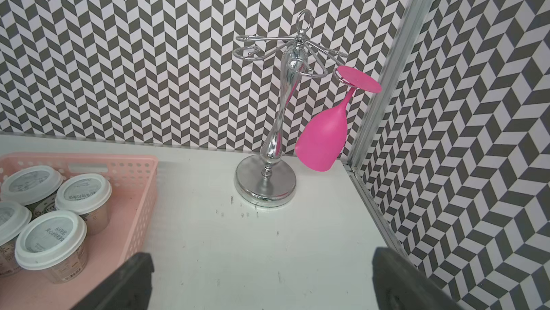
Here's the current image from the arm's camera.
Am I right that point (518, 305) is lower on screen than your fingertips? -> Yes.
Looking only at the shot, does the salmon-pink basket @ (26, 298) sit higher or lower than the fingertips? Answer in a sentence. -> In the shot, the salmon-pink basket @ (26, 298) appears lower than the fingertips.
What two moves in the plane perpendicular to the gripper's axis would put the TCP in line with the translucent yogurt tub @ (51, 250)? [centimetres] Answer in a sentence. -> To center the translucent yogurt tub @ (51, 250) on the tool axis, the gripper moves 24.8 centimetres left and 16.5 centimetres down.
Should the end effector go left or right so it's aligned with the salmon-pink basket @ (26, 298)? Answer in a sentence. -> To grasp the salmon-pink basket @ (26, 298), the jaws have to slide left.
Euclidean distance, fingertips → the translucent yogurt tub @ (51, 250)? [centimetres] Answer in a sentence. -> The translucent yogurt tub @ (51, 250) lies roughly 32.4 centimetres from the fingertips.
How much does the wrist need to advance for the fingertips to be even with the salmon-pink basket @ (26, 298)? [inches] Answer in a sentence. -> The along-axis distance from the fingertips to the salmon-pink basket @ (26, 298) works out to 4.4 inches.
